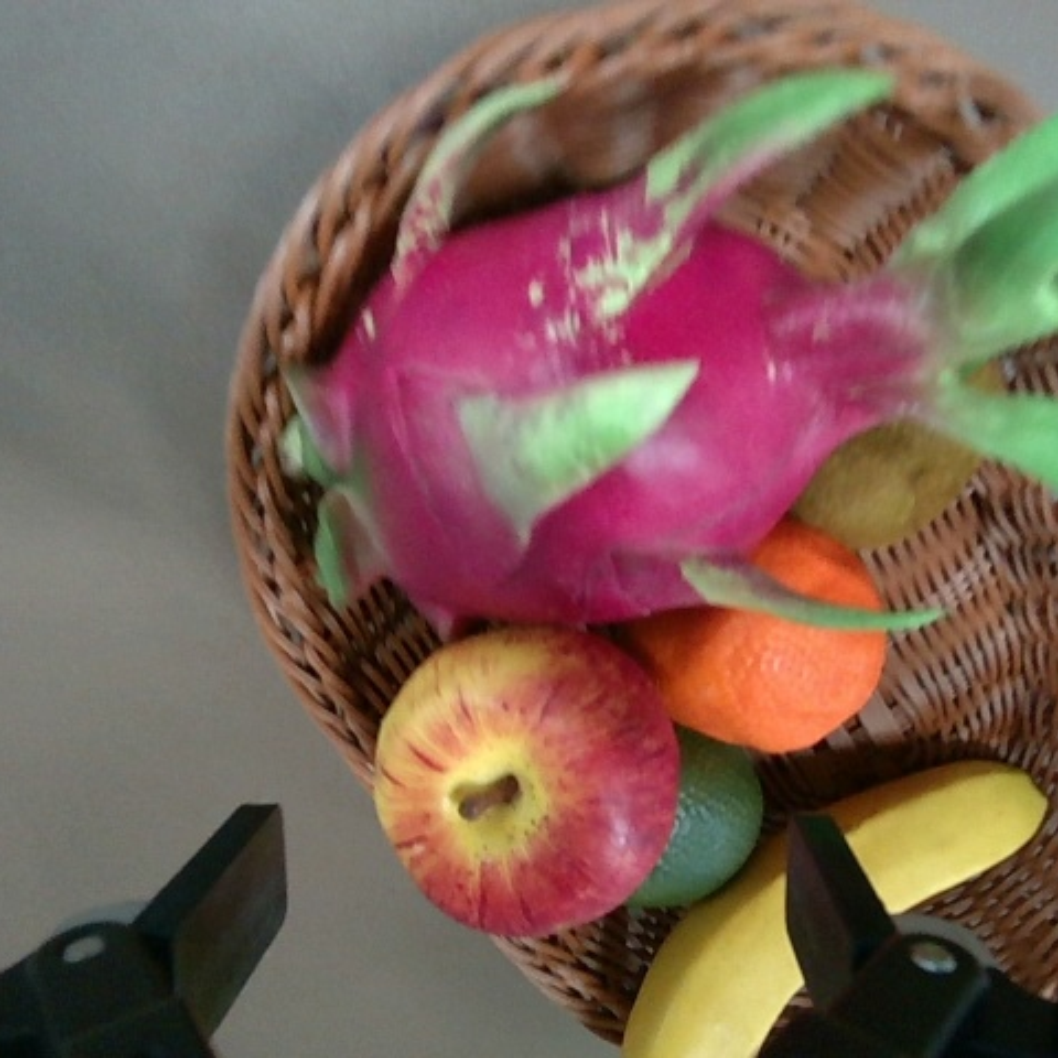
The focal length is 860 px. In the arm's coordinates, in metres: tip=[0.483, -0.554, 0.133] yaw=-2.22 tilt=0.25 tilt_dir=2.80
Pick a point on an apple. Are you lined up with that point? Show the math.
Apple: pixel (530, 776)
Spot straight below the gripper: (535, 799)
Offset right in the picture ≈ 0.000 m
Offset up in the picture ≈ 0.002 m
Picture right, in the arm's axes = (cos(yaw), sin(yaw)) = (cos(-2.22), sin(-2.22)) = (-0.605, -0.797)
Picture up, in the arm's axes = (-sin(yaw), cos(yaw)) = (0.797, -0.605)
Move = offset right · picture right + offset up · picture up = 0.000 · (-0.605, -0.797) + 0.002 · (0.797, -0.605) = (0.002, -0.001) m
New position = tip + move = (0.483, -0.554) + (0.002, -0.001) = (0.485, -0.555) m
Distance to move = √(0.002² + (-0.001)²) = 0.002 m
Lined up (within 0.02 m)? 0.002 < 0.02, so yes
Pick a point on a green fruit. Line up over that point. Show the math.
Green fruit: pixel (706, 827)
Spot straight below the gripper: (535, 799)
Offset right in the picture ≈ 0.050 m
Offset up in the picture ≈ -0.053 m
Picture right, in the arm's axes = (cos(yaw), sin(yaw)) = (cos(-2.22), sin(-2.22)) = (-0.605, -0.797)
Picture up, in the arm's axes = (-sin(yaw), cos(yaw)) = (0.797, -0.605)
Move = offset right · picture right + offset up · picture up = 0.050 · (-0.605, -0.797) + (-0.053) · (0.797, -0.605) = (-0.072, -0.008) m
New position = tip + move = (0.483, -0.554) + (-0.072, -0.008) = (0.411, -0.562) m
Distance to move = √((-0.072)² + (-0.008)²) = 0.072 m
Lined up to begin with (within 0.02 m)? 0.072 ≥ 0.02, so no
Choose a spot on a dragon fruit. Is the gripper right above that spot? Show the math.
Dragon fruit: pixel (607, 430)
Spot straight below the gripper: (535, 799)
Offset right in the picture ≈ 0.015 m
Offset up in the picture ≈ 0.081 m
Picture right, in the arm's axes = (cos(yaw), sin(yaw)) = (cos(-2.22), sin(-2.22)) = (-0.605, -0.797)
Picture up, in the arm's axes = (-sin(yaw), cos(yaw)) = (0.797, -0.605)
Move = offset right · picture right + offset up · picture up = 0.015 · (-0.605, -0.797) + 0.081 · (0.797, -0.605) = (0.055, -0.061) m
New position = tip + move = (0.483, -0.554) + (0.055, -0.061) = (0.538, -0.615) m
Distance to move = √(0.055² + (-0.061)²) = 0.082 m
Lined up (within 0.02 m)? 0.082 ≥ 0.02, so no
